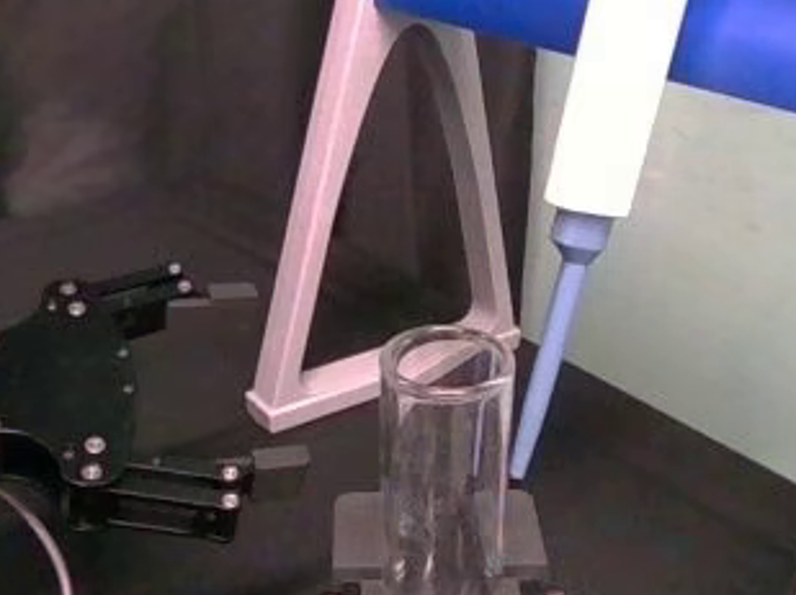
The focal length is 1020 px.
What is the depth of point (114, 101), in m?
0.76
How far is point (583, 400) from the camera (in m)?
0.54
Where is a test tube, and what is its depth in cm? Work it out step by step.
Position in the image: (446, 374)
Endpoints: (385, 529), (501, 529)
Apparent size = 501 - 385 = 116 px
True size ~ 1.6 cm
Depth = focal length * true size / apparent size = 1020 * 1.6 / 116 = 14.1 cm
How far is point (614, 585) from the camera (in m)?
0.42
